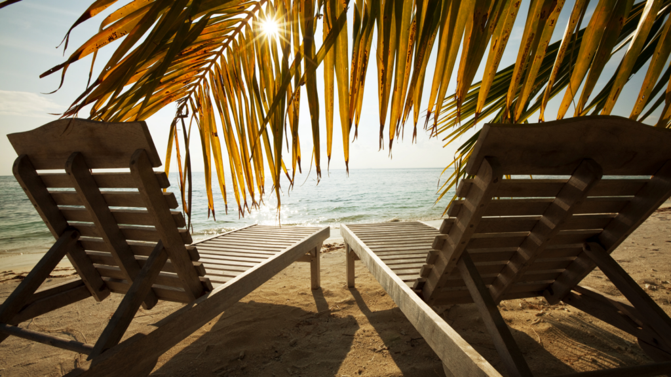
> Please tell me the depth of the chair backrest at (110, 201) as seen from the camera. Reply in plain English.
Relative to the camera, the chair backrest at (110, 201) sits at a depth of 126.0 centimeters.
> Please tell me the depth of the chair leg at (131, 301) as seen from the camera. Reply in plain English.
From where the picture was taken, the chair leg at (131, 301) is about 117.2 centimeters away.
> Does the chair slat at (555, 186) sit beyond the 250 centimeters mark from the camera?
No.
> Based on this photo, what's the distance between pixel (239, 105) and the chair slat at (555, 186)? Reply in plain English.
Straight-line distance, pixel (239, 105) to the chair slat at (555, 186): 104.7 centimeters.
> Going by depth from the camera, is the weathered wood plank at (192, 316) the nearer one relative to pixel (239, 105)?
No.
